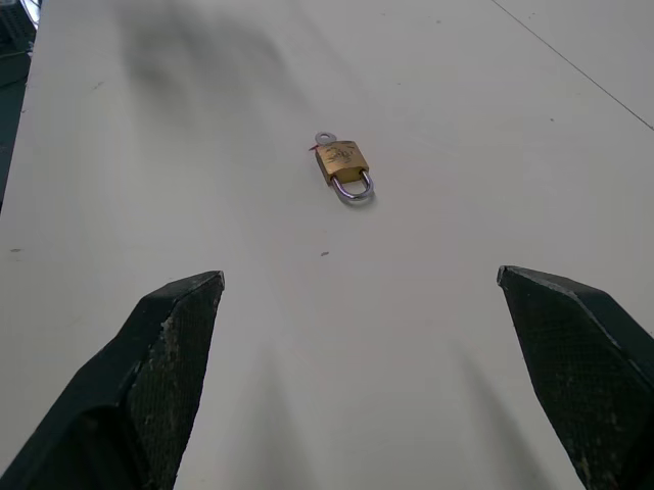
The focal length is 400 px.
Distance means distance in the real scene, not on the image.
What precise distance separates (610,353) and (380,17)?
33.5 cm

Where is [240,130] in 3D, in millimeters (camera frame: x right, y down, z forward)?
(-48, -68, 239)

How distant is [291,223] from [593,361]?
15.0 cm

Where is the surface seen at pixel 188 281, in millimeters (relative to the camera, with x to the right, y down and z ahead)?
(-30, 8, 90)

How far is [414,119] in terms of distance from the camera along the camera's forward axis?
0.831ft

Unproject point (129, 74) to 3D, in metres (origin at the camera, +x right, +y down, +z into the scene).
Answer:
(-0.128, -0.114, 0.266)

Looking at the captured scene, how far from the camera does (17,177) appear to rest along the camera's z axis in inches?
8.27

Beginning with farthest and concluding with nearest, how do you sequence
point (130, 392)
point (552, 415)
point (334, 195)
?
point (334, 195) > point (552, 415) > point (130, 392)

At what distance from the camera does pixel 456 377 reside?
5.63 inches

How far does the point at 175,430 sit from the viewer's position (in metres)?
0.072

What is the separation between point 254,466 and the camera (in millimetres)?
130

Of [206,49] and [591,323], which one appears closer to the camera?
[591,323]

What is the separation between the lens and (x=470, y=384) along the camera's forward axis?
139mm

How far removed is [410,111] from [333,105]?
0.162ft

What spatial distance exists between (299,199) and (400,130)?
0.084 meters

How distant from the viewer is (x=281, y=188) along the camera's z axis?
21.4cm

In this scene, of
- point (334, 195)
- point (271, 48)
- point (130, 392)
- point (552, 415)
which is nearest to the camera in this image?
point (130, 392)

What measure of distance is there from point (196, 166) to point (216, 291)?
14.1 cm

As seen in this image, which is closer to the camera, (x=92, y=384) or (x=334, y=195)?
(x=92, y=384)

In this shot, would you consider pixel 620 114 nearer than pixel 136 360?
No

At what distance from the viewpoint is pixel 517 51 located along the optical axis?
312mm

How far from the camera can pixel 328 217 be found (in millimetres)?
205
